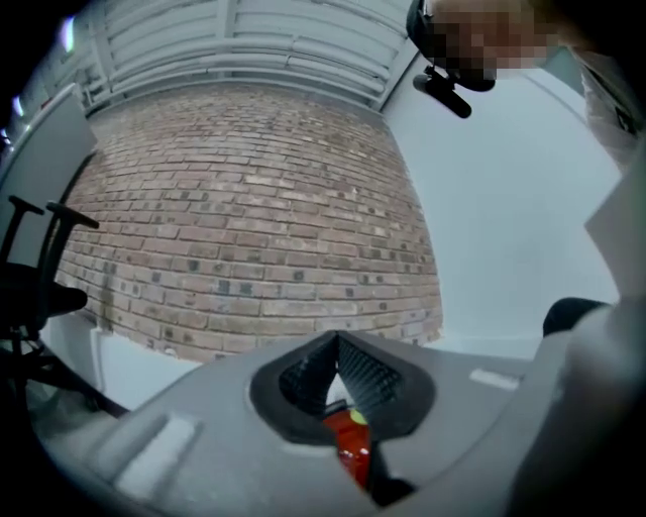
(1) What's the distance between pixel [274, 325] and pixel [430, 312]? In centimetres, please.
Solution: 73.3
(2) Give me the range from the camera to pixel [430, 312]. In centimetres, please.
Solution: 67.1
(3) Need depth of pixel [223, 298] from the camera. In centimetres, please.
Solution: 42.2
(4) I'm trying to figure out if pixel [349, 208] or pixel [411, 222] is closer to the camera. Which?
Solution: pixel [349, 208]
